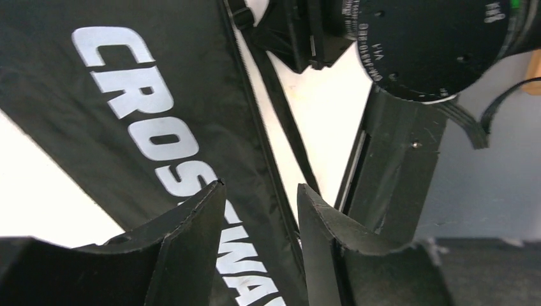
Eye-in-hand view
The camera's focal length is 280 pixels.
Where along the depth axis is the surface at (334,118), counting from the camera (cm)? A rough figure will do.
35 cm.
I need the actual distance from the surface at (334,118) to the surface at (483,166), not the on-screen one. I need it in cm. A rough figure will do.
31 cm.
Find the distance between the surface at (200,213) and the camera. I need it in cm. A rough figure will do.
10 cm.
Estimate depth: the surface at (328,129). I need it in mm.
348 mm.
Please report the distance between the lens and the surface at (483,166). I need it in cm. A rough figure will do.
46 cm.
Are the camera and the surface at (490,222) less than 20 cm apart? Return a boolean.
False
